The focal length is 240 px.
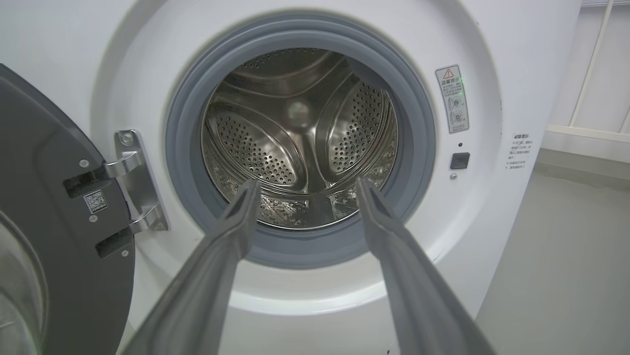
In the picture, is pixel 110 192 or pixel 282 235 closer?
pixel 110 192

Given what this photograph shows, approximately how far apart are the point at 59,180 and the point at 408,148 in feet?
1.258

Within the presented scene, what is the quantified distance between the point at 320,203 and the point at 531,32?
571 mm

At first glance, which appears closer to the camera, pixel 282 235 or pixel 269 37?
pixel 269 37

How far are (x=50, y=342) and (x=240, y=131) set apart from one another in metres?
0.551

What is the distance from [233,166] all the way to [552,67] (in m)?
0.689

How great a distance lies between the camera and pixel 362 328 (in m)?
0.426

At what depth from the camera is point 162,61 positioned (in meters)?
0.255

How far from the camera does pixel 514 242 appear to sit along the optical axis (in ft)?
2.733

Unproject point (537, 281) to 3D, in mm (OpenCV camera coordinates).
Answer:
(662, 325, 684)

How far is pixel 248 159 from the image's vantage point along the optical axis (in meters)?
0.723

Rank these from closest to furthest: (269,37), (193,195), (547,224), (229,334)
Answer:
(269,37) < (193,195) < (229,334) < (547,224)

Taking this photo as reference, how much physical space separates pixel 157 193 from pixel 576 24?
0.527 meters

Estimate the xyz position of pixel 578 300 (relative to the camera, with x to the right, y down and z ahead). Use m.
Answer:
(0.725, 0.352, 0.613)

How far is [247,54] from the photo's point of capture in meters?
0.256

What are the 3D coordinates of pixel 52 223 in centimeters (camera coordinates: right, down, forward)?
(-24.3, 4.8, 21.4)

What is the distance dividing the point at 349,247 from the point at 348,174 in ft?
1.260

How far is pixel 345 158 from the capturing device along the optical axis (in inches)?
28.71

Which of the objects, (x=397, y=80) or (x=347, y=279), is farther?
(x=347, y=279)

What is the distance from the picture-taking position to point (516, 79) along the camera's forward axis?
10.25 inches

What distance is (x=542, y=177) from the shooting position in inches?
48.56

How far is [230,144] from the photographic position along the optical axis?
0.702m

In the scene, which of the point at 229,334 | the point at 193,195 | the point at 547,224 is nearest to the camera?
the point at 193,195
